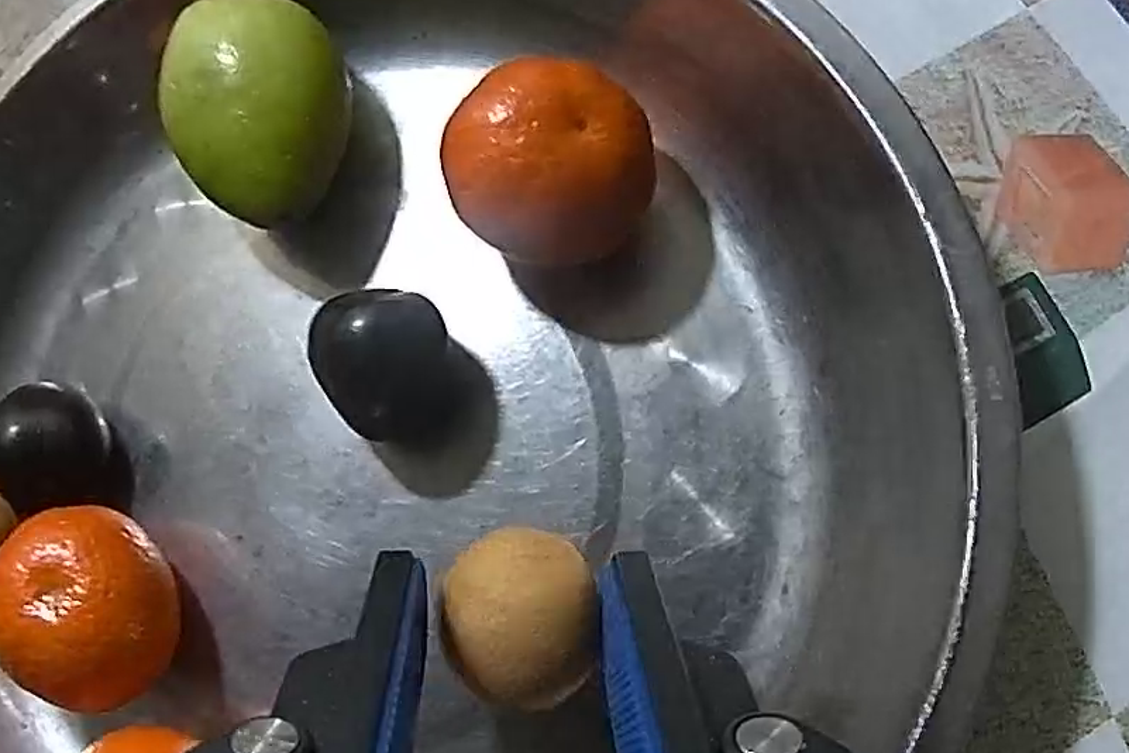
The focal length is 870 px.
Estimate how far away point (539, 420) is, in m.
0.157
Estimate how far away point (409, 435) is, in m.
0.162
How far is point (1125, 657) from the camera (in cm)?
11.7
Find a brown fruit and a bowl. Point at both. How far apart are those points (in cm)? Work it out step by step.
Brown fruit: at (515, 614), depth: about 11.2 cm
Bowl: at (930, 219), depth: about 11.4 cm
Difference in the image plane: about 8.1 cm
Depth difference = 11.4 - 11.2 = 0.2 cm
Straight-line distance = sqrt(difference in the image plane^2 + depth difference^2) = sqrt(8.1^2 + 0.2^2) = 8.1 cm
